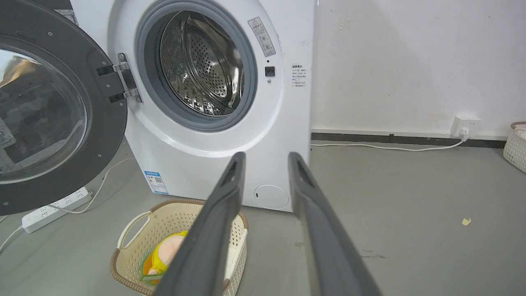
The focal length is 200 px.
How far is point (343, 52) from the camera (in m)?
0.855
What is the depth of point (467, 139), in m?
0.905
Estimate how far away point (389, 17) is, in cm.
75.5
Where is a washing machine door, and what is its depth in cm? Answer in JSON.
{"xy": [49, 119], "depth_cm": 43.2}
